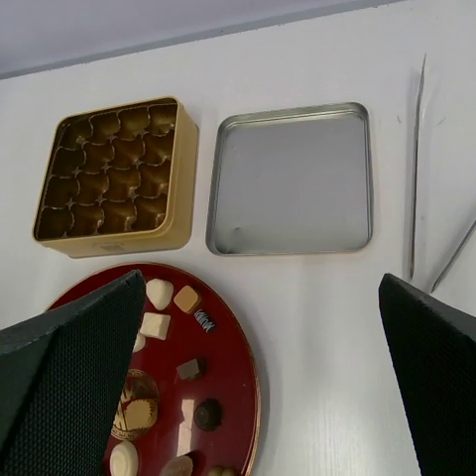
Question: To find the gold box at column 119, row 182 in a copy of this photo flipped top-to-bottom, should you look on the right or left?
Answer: left

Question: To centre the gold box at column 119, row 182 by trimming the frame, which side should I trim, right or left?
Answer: right

